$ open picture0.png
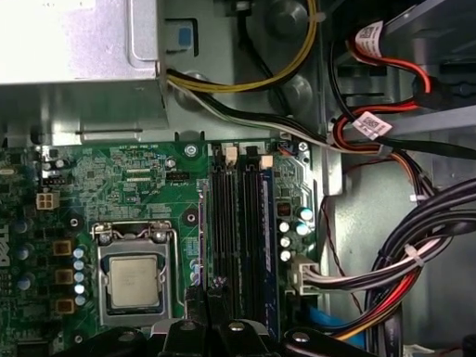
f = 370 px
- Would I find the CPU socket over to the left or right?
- left
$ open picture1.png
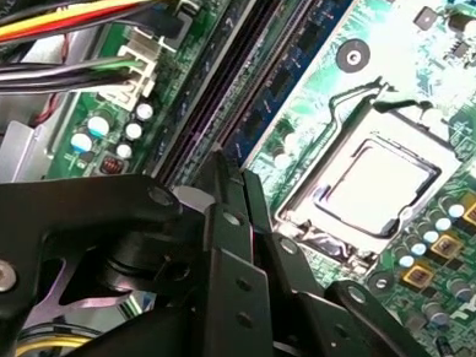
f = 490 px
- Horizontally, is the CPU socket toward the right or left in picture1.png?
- right
